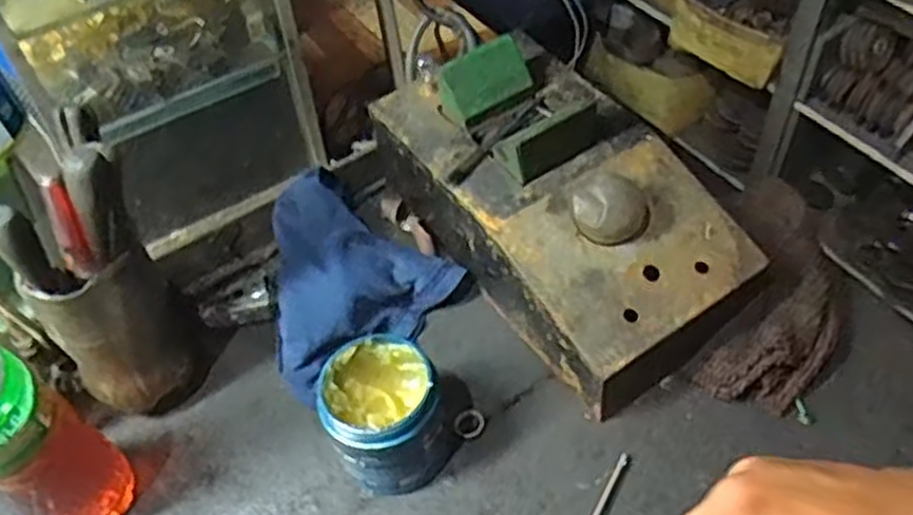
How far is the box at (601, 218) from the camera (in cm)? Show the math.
Edges: (416, 81), (675, 370)
True size ≈ 34.9 cm
Size in pixels = √((675 − 416)² + (370 − 81)²) = 388 px
Focal length ≈ 790 px
Depth = focal length × true size ÷ size in pixels = 790 × 34.9 ÷ 388 = 71.1 cm
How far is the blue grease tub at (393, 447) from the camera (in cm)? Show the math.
Edges: (357, 338), (410, 492)
True size ≈ 12.8 cm
Size in pixels = √((410 − 357)² + (492 − 338)²) = 163 px
Depth = focal length × true size ÷ size in pixels = 790 × 12.8 ÷ 163 = 62.0 cm
